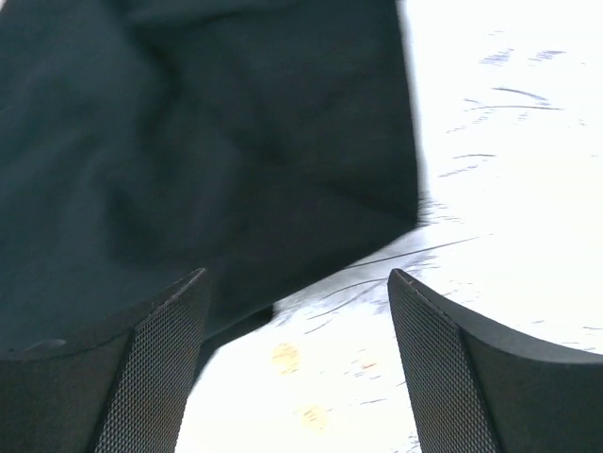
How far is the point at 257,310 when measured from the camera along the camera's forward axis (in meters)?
0.201

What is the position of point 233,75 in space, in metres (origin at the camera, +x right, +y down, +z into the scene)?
(-0.035, -0.079, 0.186)

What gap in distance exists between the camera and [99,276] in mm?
227

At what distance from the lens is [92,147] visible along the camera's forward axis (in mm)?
216

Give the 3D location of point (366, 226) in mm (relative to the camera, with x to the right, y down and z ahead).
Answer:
(31, -2, 178)

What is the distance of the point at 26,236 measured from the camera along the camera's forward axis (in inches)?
9.44

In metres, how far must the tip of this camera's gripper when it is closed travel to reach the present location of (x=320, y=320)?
0.052

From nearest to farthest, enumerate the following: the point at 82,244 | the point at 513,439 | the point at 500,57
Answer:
the point at 513,439
the point at 500,57
the point at 82,244

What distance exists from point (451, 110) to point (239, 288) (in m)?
0.136

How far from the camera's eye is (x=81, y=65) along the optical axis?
0.210 m

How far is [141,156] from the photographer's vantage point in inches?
8.17

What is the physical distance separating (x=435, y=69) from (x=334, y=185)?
68 millimetres

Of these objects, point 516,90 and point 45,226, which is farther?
point 45,226

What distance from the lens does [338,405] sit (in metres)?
0.196

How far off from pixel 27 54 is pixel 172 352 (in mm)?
219

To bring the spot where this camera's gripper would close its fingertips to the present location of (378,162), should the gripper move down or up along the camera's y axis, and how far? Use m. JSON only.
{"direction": "up", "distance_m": 0.051}

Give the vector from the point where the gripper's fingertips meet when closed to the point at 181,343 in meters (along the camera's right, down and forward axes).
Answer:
(-0.036, 0.016, -0.034)

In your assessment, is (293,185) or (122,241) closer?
(293,185)

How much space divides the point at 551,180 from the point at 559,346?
103 mm

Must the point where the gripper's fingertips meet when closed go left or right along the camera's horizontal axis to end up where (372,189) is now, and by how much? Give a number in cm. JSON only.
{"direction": "right", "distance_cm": 3.5}

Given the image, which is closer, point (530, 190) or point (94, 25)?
point (530, 190)

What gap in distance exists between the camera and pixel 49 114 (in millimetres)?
221

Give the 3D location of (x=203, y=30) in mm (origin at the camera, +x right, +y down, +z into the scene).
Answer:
(-50, -102, 187)

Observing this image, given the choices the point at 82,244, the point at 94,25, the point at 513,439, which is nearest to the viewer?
the point at 513,439

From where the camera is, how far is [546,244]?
0.158 m

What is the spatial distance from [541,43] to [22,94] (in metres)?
0.279

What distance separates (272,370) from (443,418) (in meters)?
0.126
